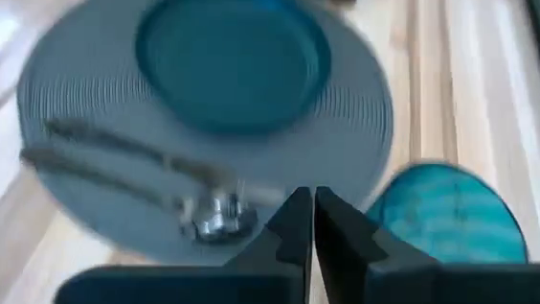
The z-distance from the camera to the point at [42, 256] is 0.233m.
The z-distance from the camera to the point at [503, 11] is 0.474m.
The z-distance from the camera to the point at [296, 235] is 0.070m.
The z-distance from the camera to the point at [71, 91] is 0.299m.
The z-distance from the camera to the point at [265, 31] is 0.363m.
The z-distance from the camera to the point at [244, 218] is 0.266m.
